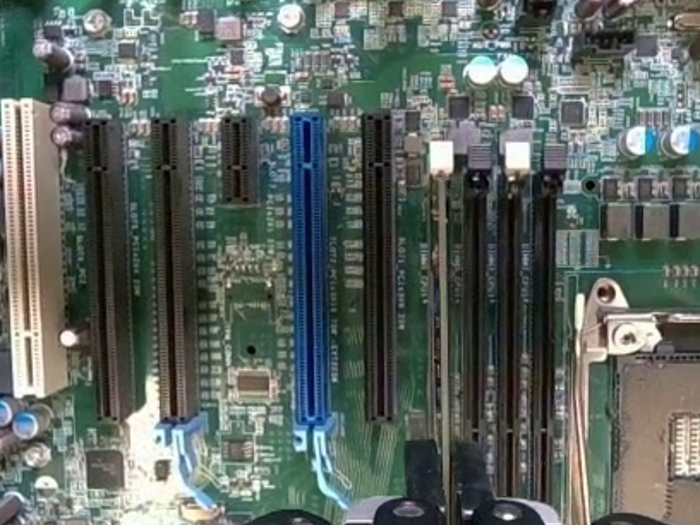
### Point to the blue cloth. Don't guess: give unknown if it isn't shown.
unknown

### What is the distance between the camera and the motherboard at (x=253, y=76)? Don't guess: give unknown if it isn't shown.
The depth is 202 mm.

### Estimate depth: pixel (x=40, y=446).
Estimated at 212 mm.

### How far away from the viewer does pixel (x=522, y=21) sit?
It's roughly 192 mm from the lens.

